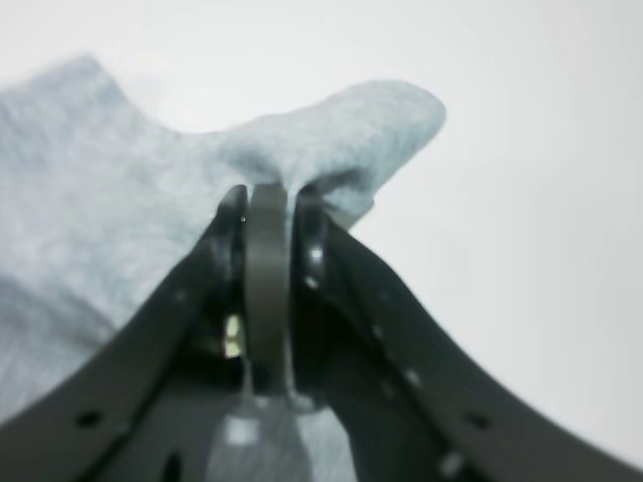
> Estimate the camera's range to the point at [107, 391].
Around 0.064 m.
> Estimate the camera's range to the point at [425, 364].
Around 0.070 m.
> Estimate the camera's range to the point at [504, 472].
Around 0.051 m.
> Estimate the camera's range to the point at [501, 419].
Around 0.061 m.
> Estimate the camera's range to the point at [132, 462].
Around 0.057 m.
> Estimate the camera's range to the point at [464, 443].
Around 0.056 m.
